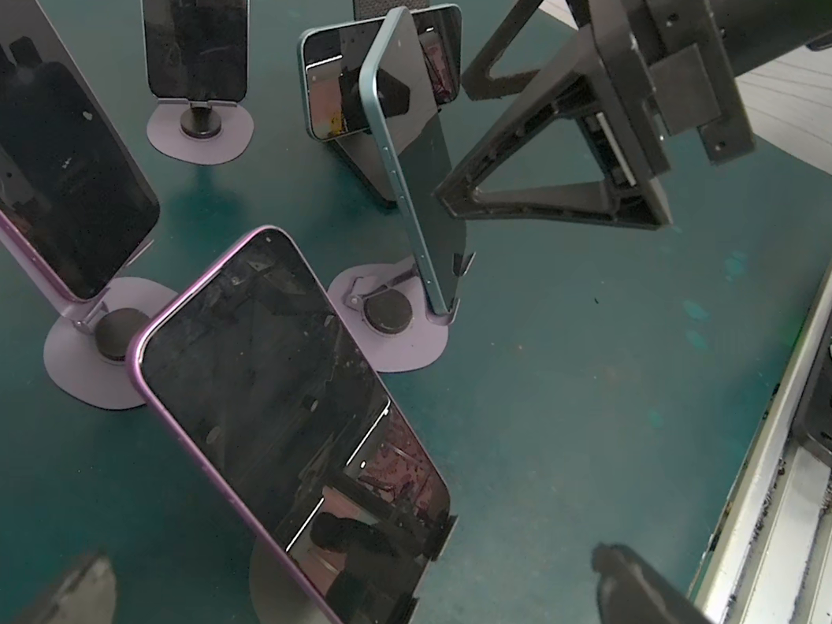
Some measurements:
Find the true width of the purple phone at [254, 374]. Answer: About 0.072 meters, judging by the image.
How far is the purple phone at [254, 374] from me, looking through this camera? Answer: Close to 0.175 meters.
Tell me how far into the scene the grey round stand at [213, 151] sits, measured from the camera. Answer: Looks like 0.430 meters.
